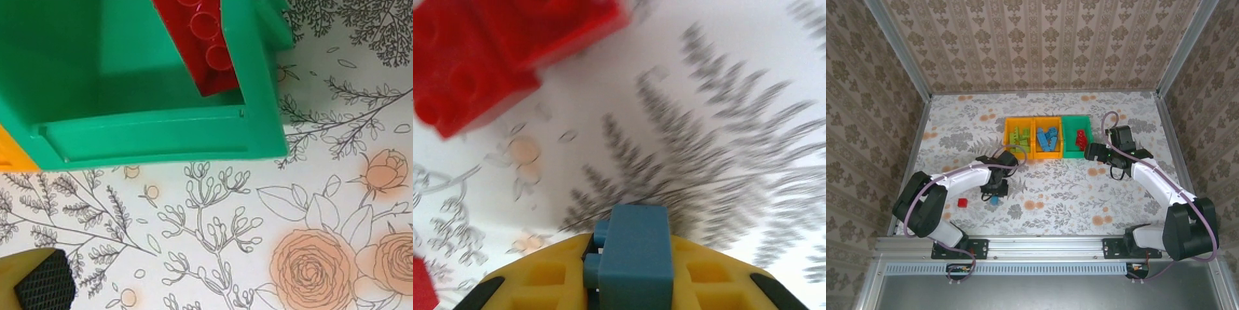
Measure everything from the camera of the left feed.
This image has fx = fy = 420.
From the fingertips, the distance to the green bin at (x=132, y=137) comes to one hundred four millimetres.
